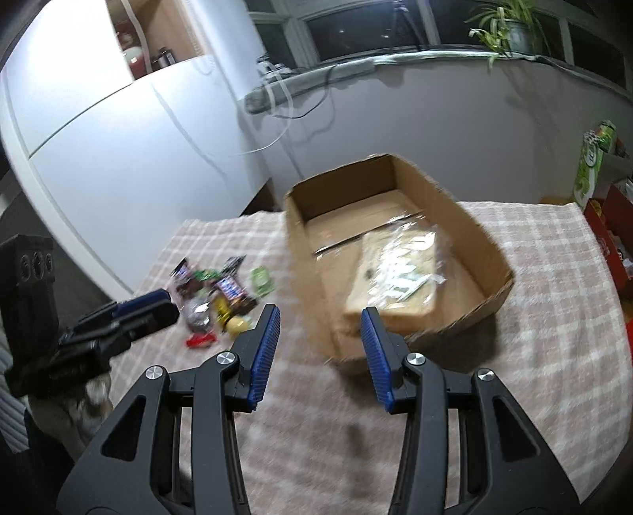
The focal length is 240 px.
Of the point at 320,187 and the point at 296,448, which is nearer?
the point at 296,448

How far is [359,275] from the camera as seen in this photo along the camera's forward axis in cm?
22.6

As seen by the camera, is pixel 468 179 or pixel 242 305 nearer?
pixel 242 305

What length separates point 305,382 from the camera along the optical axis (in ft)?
0.662

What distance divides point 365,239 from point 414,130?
0.495m

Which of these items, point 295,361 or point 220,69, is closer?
point 295,361

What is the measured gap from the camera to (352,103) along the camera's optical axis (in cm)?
57.8

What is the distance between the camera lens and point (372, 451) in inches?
5.46

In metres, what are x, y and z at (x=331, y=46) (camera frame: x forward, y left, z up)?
(1.014, -0.076, 1.148)

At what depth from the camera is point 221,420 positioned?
0.047 meters

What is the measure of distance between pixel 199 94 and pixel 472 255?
0.742m

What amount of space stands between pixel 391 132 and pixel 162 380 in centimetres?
70.7

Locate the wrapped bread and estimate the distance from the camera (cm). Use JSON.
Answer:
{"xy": [396, 273], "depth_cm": 20.8}

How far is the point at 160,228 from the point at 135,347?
0.967 ft

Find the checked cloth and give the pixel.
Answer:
(554,317)

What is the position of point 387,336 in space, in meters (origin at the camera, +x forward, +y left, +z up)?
(0.092, -0.028, -0.035)

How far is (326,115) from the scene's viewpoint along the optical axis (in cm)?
63.1

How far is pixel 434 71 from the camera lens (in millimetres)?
431

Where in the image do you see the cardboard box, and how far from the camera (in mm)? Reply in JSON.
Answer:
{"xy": [491, 254], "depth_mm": 172}

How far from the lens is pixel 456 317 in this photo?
0.192 m
